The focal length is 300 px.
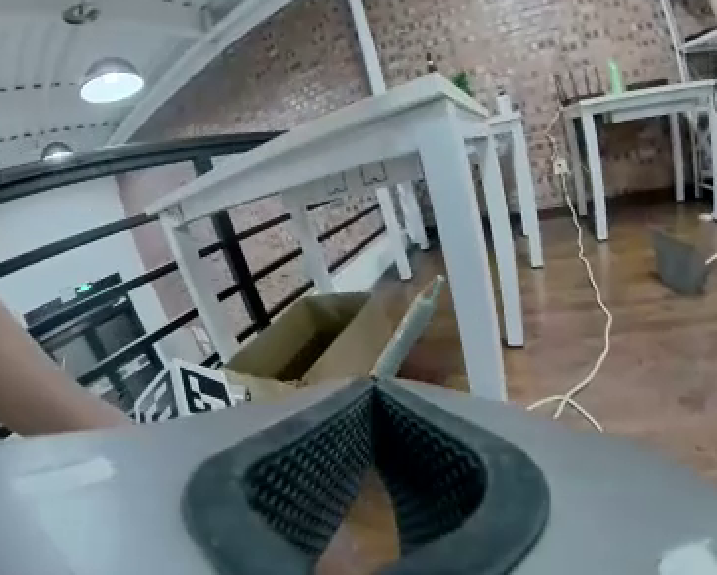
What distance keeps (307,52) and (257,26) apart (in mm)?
710

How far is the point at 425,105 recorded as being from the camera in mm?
303

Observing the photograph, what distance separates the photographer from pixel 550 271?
4.159 ft

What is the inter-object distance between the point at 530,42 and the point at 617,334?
1.883 metres

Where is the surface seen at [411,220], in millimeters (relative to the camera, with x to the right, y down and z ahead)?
(396, -495, 2154)

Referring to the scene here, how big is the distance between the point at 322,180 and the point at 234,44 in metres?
2.879

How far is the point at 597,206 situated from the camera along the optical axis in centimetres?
126.7

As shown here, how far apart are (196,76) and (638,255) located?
4.350 meters

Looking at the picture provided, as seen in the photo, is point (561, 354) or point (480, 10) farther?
point (480, 10)

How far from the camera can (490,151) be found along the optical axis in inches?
27.99

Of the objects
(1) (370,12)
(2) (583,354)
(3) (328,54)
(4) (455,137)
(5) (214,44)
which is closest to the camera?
(4) (455,137)

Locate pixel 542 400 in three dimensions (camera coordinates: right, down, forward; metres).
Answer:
(0.482, 0.316, 0.714)

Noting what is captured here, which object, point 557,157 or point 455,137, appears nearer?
point 455,137

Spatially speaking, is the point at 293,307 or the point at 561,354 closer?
the point at 561,354

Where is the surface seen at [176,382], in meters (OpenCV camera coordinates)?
(-0.151, 0.082, 0.231)

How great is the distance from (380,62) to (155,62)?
336.9 cm

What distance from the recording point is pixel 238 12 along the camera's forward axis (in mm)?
2018

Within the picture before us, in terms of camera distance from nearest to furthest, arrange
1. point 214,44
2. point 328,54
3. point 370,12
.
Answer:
point 370,12, point 328,54, point 214,44

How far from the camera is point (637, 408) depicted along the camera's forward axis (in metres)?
0.550

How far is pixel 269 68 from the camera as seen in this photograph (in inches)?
91.49

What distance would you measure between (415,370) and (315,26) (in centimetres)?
270.5

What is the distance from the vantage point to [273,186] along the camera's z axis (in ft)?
1.567

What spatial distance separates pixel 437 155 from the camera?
326 mm
